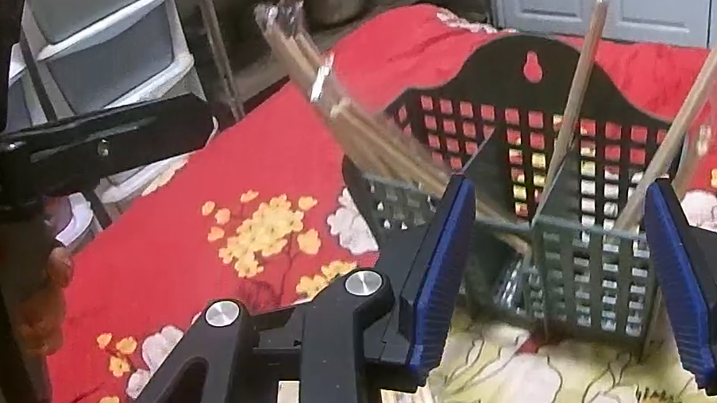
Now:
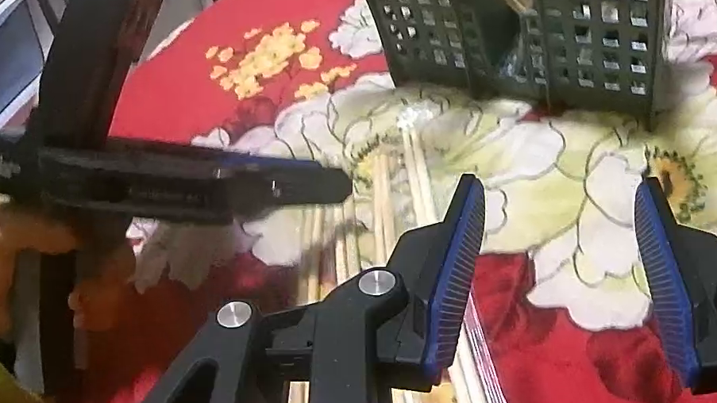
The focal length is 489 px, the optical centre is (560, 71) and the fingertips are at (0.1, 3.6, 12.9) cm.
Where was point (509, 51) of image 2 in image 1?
[507, 274]
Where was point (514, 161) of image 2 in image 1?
[514, 397]
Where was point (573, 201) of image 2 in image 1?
out of view
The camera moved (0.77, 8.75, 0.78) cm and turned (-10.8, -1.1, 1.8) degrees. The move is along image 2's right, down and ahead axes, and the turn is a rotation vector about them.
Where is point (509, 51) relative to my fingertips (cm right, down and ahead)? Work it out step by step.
Match in image 1: (507, 274)
Lens distortion: too large to triangulate
Estimated depth ≈ 29.3 cm
Right of the camera = (x - centre x) × depth / focal length = (509 - 560) × 29.3 / 489 = -3.1 cm
Down from the camera = (y - centre y) × depth / focal length = (51 - 71) × 29.3 / 489 = -1.2 cm
From the fingertips = (right, down, depth) - fingertips = (-3.1, -1.2, 29.3) - (0.1, 3.6, 12.9) = (-3.2, -4.8, 16.4) cm
Is that point where the fingertips would close? no
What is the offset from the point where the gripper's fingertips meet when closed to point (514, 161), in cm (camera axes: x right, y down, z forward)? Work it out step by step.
Match in image 1: (514, 397)
Lens distortion: too large to triangulate
Estimated depth ≈ 24.4 cm
Right of the camera = (x - centre x) × depth / focal length = (514 - 560) × 24.4 / 489 = -2.3 cm
Down from the camera = (y - centre y) × depth / focal length = (161 - 71) × 24.4 / 489 = 4.5 cm
From the fingertips = (right, down, depth) - fingertips = (-2.3, 4.5, 24.4) - (0.1, 3.6, 12.9) = (-2.4, 0.9, 11.5) cm
Is that point where the fingertips would close? no
